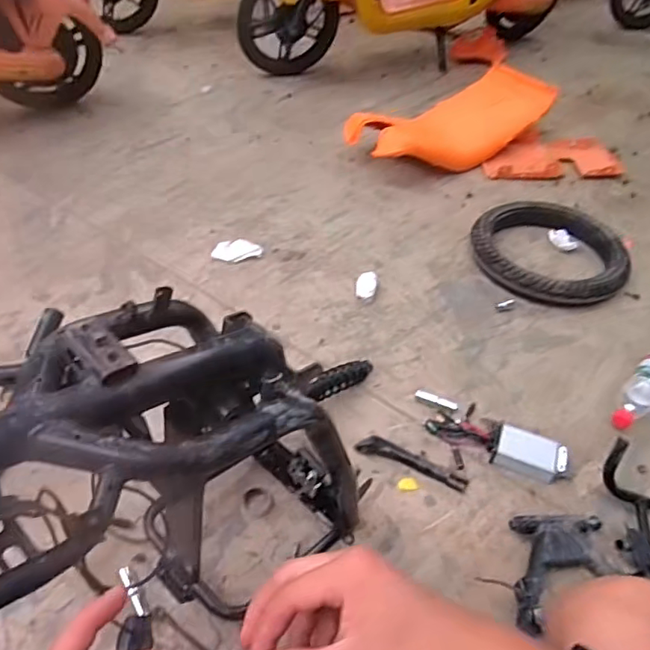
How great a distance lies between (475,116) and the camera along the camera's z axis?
1.514 metres

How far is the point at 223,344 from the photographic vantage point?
0.539 m

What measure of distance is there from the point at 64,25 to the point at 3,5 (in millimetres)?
175

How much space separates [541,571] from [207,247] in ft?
3.175

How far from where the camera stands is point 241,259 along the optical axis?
51.56 inches

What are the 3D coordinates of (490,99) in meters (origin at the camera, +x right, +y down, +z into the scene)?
(0.451, -0.614, 1.522)

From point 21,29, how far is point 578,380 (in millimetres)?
1660

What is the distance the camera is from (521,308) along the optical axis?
1.222m

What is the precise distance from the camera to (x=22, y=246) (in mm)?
1326

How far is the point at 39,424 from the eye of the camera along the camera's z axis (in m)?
0.410

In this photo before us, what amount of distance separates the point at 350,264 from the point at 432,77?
108.4 centimetres

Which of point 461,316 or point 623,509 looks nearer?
point 623,509

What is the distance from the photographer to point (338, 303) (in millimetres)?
1221

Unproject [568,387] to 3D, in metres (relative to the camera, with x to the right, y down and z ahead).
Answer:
(0.468, 0.120, 1.075)

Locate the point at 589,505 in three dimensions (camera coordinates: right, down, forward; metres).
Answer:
(0.437, 0.298, 0.924)

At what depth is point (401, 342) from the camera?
1.171 meters

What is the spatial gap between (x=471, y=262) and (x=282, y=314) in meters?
0.470

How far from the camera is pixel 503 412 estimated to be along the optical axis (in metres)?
1.053

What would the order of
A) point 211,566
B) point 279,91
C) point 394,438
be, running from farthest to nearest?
point 279,91 → point 394,438 → point 211,566

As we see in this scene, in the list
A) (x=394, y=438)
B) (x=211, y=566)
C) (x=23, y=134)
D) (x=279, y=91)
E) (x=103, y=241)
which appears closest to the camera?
(x=211, y=566)

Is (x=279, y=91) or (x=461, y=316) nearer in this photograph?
(x=461, y=316)

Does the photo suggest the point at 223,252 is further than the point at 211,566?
Yes

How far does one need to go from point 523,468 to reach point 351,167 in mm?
957
